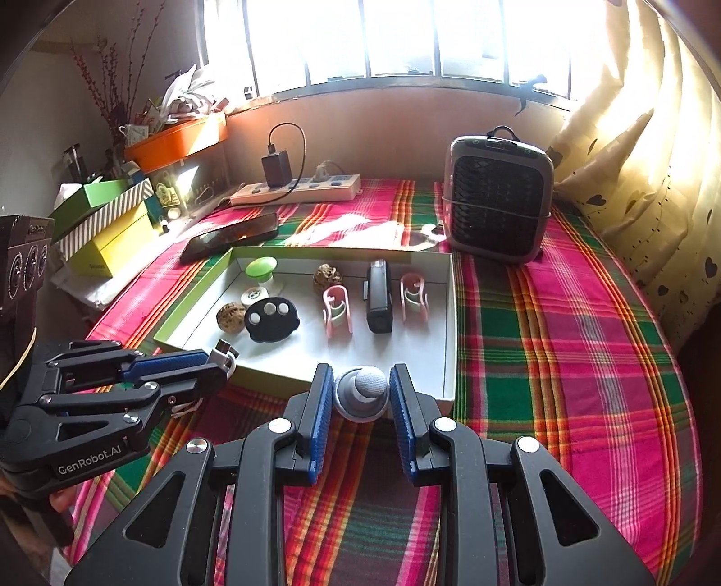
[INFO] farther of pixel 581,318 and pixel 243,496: pixel 581,318
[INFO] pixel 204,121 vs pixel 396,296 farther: pixel 204,121
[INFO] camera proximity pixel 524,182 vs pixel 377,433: pixel 377,433
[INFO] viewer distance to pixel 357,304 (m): 0.251
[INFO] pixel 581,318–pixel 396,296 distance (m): 0.191
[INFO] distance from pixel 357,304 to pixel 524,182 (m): 0.200
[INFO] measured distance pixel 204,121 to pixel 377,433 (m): 0.657
